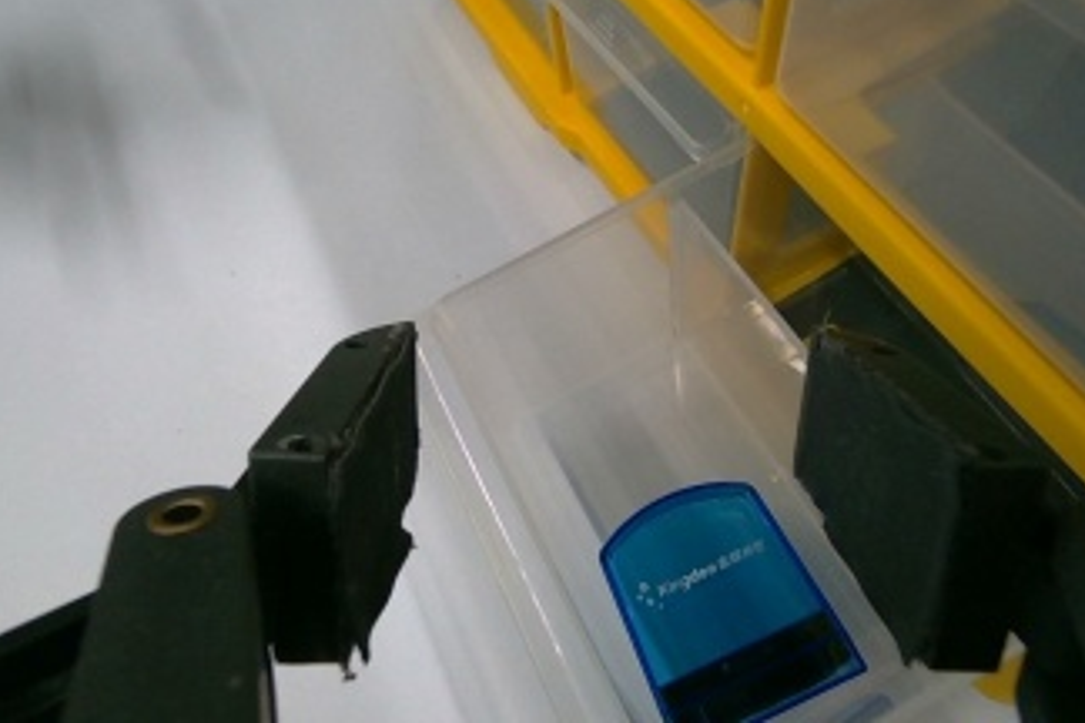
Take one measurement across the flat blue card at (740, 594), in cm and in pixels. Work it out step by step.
Actual span ≈ 4.8 cm
Endpoints: (635, 647), (802, 563)
Apparent span = sqrt((802 - 635)^2 + (647 - 563)^2) = 187 px
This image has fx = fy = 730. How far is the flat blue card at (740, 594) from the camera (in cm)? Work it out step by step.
Depth = focal length * actual span / apparent span = 730 * 4.8 / 187 = 18.7 cm
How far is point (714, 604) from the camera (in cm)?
18.3
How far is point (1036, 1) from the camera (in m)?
0.10
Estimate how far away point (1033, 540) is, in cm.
6.7
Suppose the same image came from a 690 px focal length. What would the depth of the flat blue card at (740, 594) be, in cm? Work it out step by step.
Depth = focal length * actual span / apparent span = 690 * 4.8 / 187 = 17.7 cm
